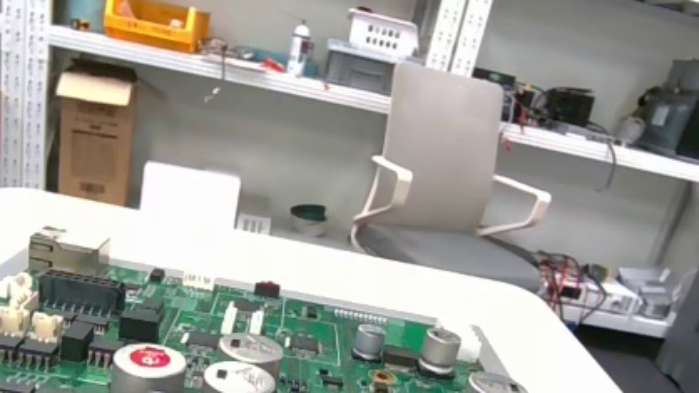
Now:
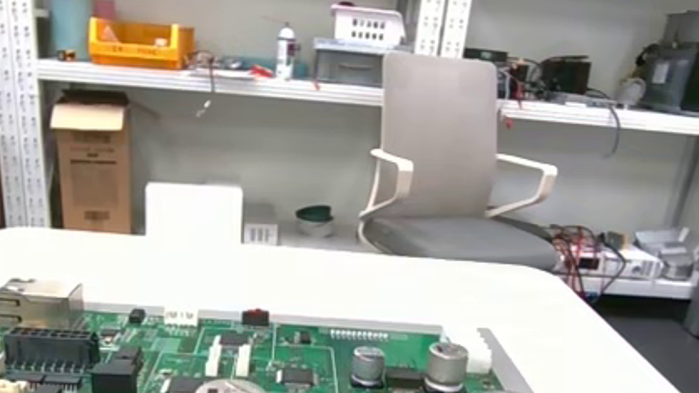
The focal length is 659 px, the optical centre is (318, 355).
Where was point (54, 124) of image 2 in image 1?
[60, 92]
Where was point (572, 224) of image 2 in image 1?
[559, 253]
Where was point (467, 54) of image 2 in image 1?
[476, 73]
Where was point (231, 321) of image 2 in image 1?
[244, 291]
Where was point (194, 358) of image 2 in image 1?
[211, 318]
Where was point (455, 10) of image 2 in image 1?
[470, 29]
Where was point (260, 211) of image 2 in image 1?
[255, 203]
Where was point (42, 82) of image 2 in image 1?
[52, 48]
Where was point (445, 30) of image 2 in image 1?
[458, 48]
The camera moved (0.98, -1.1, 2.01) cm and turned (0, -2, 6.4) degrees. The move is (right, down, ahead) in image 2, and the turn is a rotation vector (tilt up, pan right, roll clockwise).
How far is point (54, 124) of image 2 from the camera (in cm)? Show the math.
Same point in image 1: (60, 92)
Lens distortion: small
Corrected for the turn = (60, 92) rotated by (0, 2, -6.4) degrees = (59, 124)
Disparity in x = 59 - 54 = 5 px, too small to triangulate
Depth by eye ≈ 224.8 cm
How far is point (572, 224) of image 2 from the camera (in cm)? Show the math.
Same point in image 1: (559, 253)
Lens distortion: small
Corrected for the turn = (559, 253) rotated by (0, 2, -6.4) degrees = (572, 224)
Disparity in x = 572 - 572 = 0 px, too small to triangulate
Depth by eye ≈ 302.8 cm
